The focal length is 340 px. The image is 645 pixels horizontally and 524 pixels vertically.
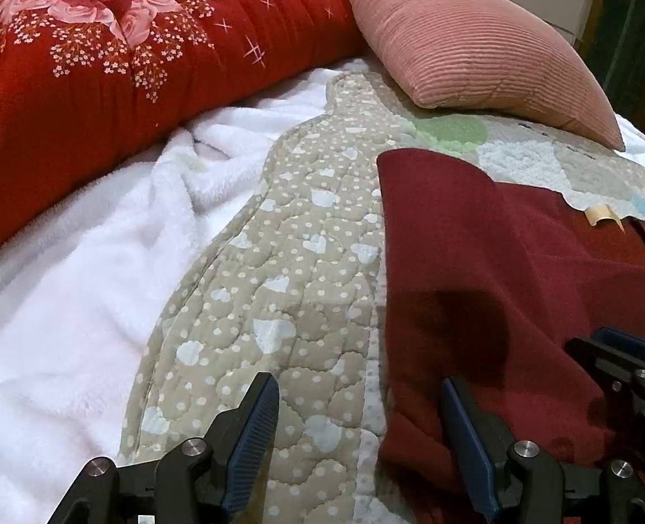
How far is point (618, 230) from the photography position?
203 mm

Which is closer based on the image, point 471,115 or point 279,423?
point 279,423

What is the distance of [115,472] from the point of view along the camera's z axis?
63 millimetres

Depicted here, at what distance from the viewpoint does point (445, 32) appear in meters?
0.276

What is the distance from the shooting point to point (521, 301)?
0.132 m

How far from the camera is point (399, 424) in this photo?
0.355ft

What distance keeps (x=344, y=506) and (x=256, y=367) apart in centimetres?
6.2

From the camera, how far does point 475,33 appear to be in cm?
27.0

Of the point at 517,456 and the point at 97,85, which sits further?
the point at 97,85

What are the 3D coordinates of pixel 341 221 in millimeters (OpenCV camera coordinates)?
(10, -23, 193)

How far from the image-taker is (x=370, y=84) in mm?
366

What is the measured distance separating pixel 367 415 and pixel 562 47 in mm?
490

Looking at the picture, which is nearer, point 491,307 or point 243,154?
point 491,307

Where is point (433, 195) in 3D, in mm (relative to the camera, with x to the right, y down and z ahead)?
(48, -30, 145)

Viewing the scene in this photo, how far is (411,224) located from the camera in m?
0.141

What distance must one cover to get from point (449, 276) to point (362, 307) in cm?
4.4

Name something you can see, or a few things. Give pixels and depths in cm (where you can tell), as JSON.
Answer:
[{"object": "white fleece blanket", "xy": [38, 298]}, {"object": "patterned quilt", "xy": [278, 282], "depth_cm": 15.9}, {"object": "tan neck label", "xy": [602, 212], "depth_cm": 21.0}, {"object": "dark red garment", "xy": [502, 282]}]

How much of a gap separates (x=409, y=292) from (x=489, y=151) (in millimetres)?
217
